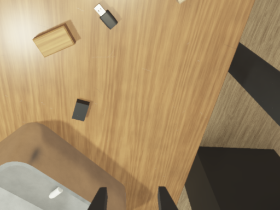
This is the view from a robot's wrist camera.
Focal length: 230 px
Prompt: Depth comparison between the block located at (x=54, y=40) and the bin located at (x=53, y=167): which is farther?
Response: bin

Prompt: Depth comparison between the spot at (x=241, y=0) and the spot at (x=34, y=192): which is farther?
Response: spot at (x=34, y=192)

Prompt: Depth comparison between the spot at (x=10, y=160) and the spot at (x=110, y=99): which is farther?
Response: spot at (x=110, y=99)

Prompt: Depth comparison between the plug located at (x=106, y=16) and the spot at (x=195, y=104): which is farther?
Response: spot at (x=195, y=104)

Prompt: Depth comparison between the spot at (x=2, y=88) and the spot at (x=148, y=125): which is farther?
Response: spot at (x=148, y=125)

Prompt: Could you work out the distance between the plug located at (x=106, y=16) and the bin located at (x=53, y=167), in mm? Digits only.
Response: 225

Prompt: Please estimate how far the block located at (x=54, y=40) lies from the spot at (x=110, y=99). Report lengths in mm. Digits only.
Response: 117

